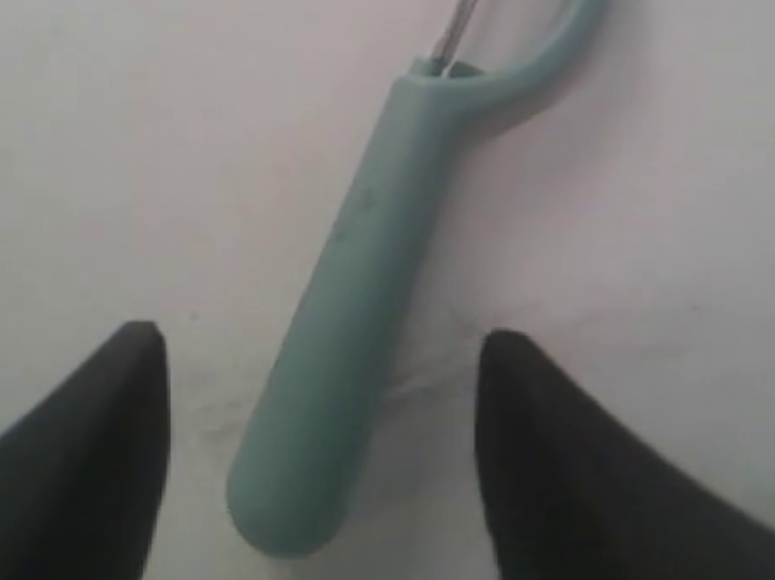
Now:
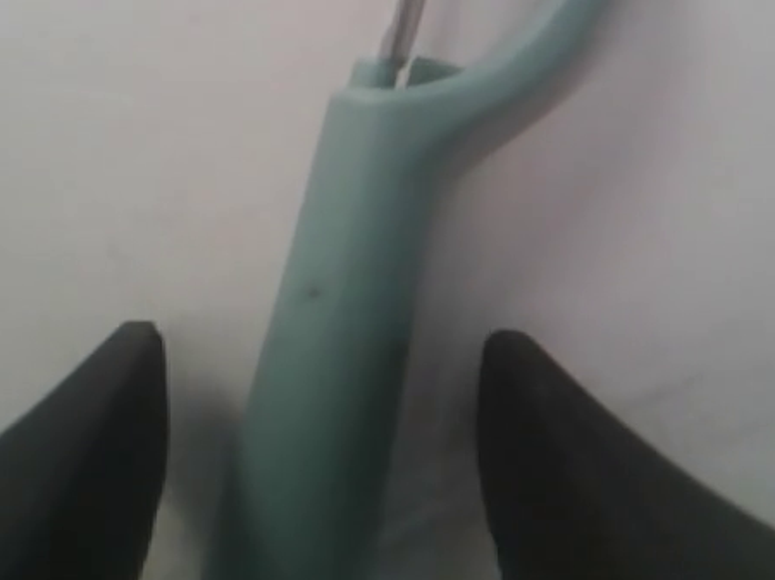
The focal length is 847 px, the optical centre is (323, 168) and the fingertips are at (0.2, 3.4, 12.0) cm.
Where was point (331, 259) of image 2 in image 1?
[384, 184]
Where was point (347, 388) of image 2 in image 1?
[382, 271]
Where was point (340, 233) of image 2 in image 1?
[392, 168]
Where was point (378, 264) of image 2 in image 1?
[414, 191]
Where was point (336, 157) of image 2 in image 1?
[395, 118]
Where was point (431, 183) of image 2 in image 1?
[456, 146]
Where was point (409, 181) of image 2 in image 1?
[442, 140]
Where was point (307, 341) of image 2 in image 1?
[359, 238]
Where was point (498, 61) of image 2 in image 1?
[514, 66]
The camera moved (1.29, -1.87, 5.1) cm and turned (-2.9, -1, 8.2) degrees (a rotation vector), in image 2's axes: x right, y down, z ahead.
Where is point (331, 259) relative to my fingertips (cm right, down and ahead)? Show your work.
In image 1: (384, 184)
Lens distortion: small
With the camera's turn undone = (384, 184) rotated by (2.9, 1, -8.2) degrees = (397, 131)
Shift in y = 131 − 259 = -128 px
Pixels from centre = 131 − 168 = -37 px
Depth = (focal length × move down − pixels from centre × move ahead) / shift = (847 × (-1.87) − (-37) × 5.1) / (-128) = (-1583.89 − (-188.7)) / (-128) = -1395.19 / (-128) = 10.9 cm
Right of the camera = (x − centre x) × depth / focal length = (331 − 323) × 10.9 / 847 = 0.1 cm
Down from the camera = (y − centre y) × depth / focal length = (259 − 168) × 10.9 / 847 = 1.2 cm
From the fingertips = (right, down, depth) − fingertips = (0.1, 1.2, 10.9) − (0.2, 3.4, 12.0) = (-0.1, -2.2, -1.1) cm
Between the fingers? no
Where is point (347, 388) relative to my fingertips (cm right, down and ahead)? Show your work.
In image 1: (382, 271)
Lens distortion: small
With the camera's turn undone = (382, 271) rotated by (2.9, 1, -8.2) degrees = (408, 218)
Shift in y = 218 − 388 = -170 px
Pixels from centre = 218 − 168 = 50 px
Depth = (focal length × move down − pixels from centre × move ahead) / shift = (847 × (-1.87) − 50 × 5.1) / (-170) = (-1583.89 − 255) / (-170) = -1838.89 / (-170) = 10.8 cm
Right of the camera = (x − centre x) × depth / focal length = (347 − 323) × 10.8 / 847 = 0.3 cm
Down from the camera = (y − centre y) × depth / focal length = (388 − 168) × 10.8 / 847 = 2.8 cm
From the fingertips = (right, down, depth) − fingertips = (0.3, 2.8, 10.8) − (0.2, 3.4, 12.0) = (0.1, -0.6, -1.2) cm
Between the fingers? yes
